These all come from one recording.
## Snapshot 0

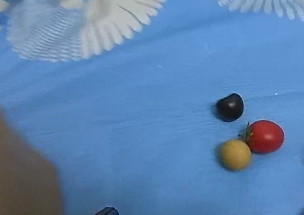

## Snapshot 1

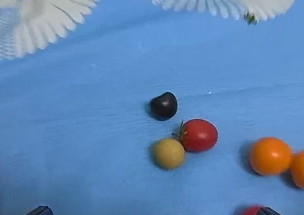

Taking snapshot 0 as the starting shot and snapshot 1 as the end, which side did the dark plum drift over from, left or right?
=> right
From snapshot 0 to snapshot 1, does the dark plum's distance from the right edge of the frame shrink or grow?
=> grow
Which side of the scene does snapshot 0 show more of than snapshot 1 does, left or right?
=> left
